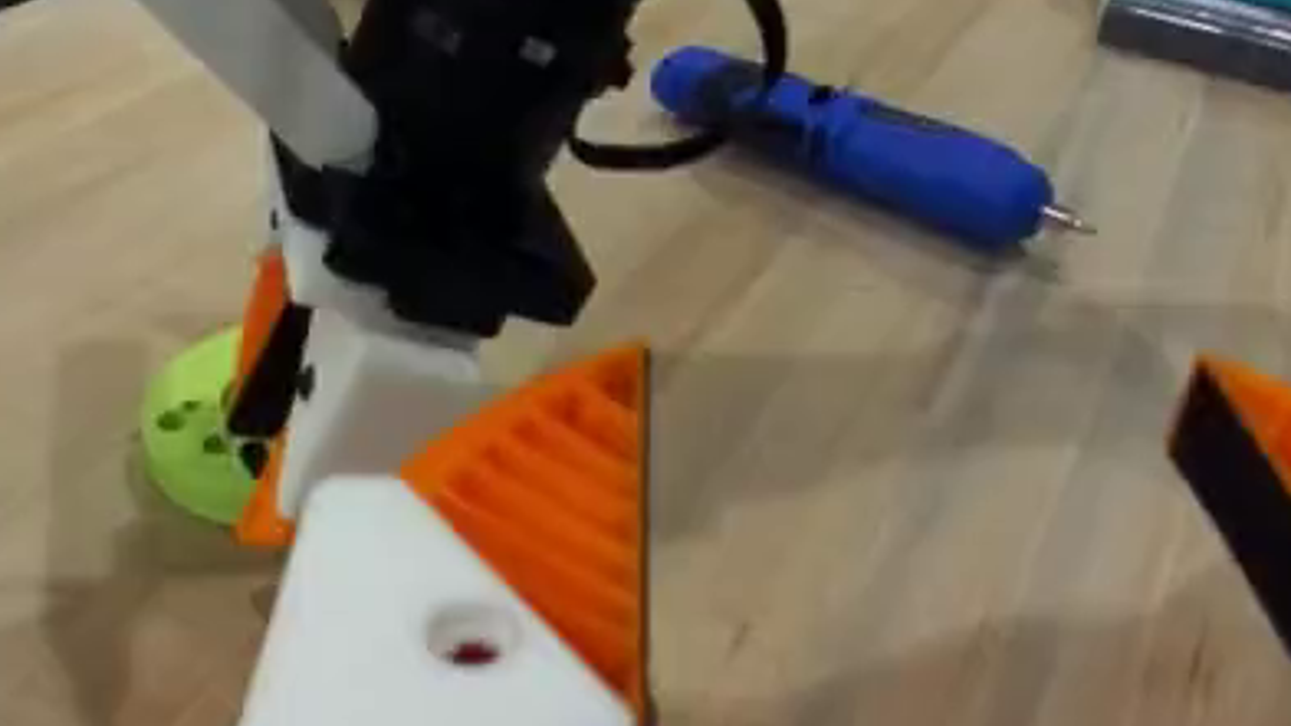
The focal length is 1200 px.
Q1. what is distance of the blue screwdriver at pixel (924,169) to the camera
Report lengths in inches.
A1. 21.1 inches

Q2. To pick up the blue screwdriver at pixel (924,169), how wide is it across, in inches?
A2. 1.7 inches

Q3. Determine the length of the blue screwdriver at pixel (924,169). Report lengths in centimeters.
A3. 22.1 centimeters

